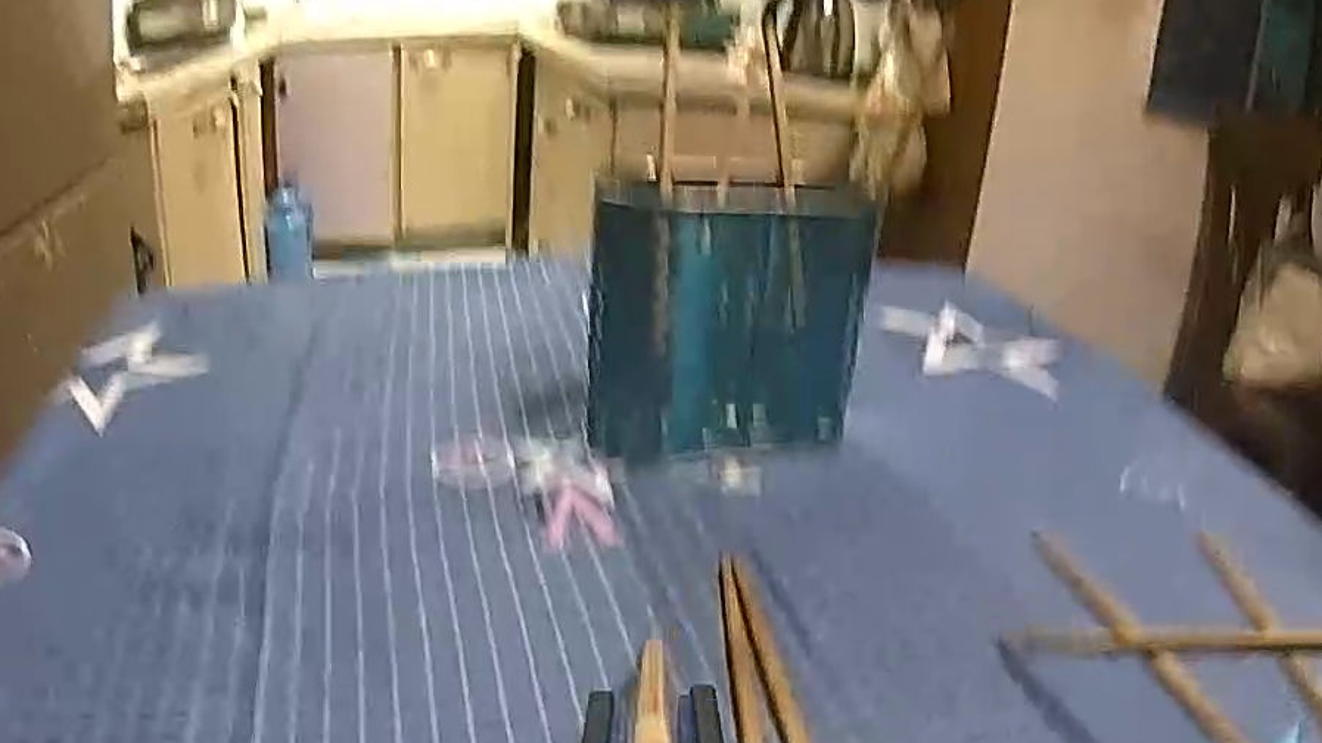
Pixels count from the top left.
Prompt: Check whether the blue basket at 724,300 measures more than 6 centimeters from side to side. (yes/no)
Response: yes

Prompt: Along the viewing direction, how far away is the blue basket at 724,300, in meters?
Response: 0.425

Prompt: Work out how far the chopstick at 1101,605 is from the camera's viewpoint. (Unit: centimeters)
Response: 38.5

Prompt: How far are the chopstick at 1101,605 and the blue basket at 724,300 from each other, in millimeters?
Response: 230

